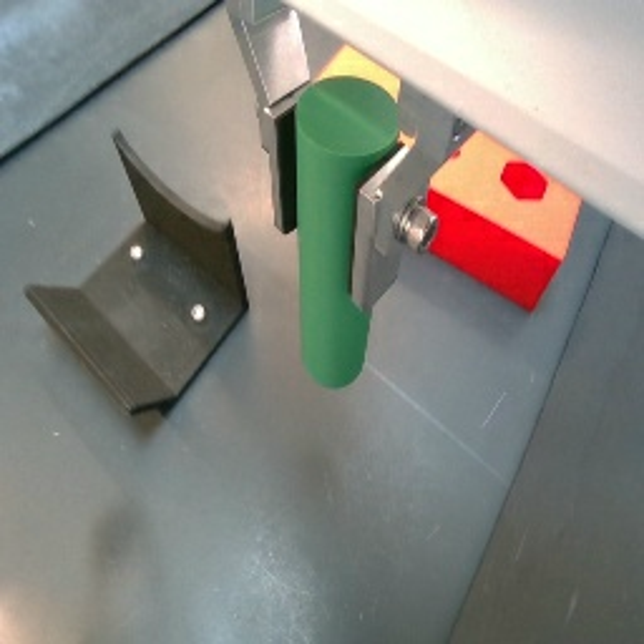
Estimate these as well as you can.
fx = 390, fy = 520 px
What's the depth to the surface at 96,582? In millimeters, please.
Close to 235 mm.
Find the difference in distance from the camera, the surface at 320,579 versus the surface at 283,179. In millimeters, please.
That's about 90 mm.
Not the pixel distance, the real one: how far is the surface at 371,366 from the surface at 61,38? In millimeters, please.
Looks like 416 mm.
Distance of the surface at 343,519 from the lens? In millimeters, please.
The camera is 247 mm from the surface at 343,519.
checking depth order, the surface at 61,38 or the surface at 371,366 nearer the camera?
The surface at 371,366 sits closer.
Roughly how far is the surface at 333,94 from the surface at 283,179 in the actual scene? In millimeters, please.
That's roughly 29 mm.
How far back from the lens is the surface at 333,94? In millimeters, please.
Somewhere near 128 mm.
